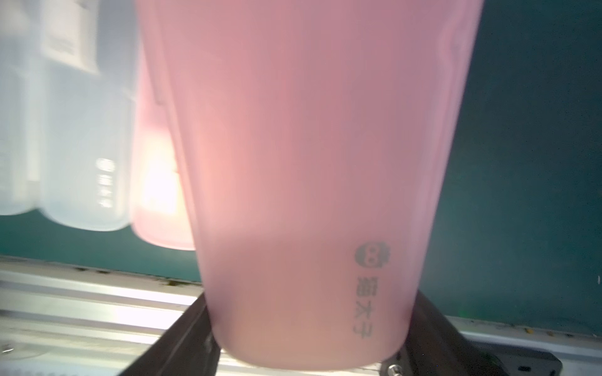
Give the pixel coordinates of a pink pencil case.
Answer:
(309, 146)

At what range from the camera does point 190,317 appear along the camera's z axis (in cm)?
7.7

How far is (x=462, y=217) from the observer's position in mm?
212

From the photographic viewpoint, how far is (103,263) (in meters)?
0.203

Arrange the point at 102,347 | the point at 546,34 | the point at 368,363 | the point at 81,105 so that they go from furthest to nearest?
the point at 102,347
the point at 546,34
the point at 81,105
the point at 368,363

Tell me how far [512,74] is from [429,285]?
204mm

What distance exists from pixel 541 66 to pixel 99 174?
399mm

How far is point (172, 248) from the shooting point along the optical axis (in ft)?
0.646

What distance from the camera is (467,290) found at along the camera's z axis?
22.5 cm

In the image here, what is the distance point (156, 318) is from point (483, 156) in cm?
35.5

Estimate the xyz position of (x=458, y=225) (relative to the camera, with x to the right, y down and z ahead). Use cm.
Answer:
(16.0, 4.0, 21.3)

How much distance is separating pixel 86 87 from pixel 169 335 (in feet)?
0.638

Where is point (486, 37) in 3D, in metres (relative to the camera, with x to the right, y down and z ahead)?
(0.165, -0.120, 0.186)

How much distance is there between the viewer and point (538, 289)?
22.9cm

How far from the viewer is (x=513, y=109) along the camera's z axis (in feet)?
0.647

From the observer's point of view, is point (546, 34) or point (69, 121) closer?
point (69, 121)

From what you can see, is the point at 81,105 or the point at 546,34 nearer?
the point at 81,105

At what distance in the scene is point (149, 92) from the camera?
168 mm
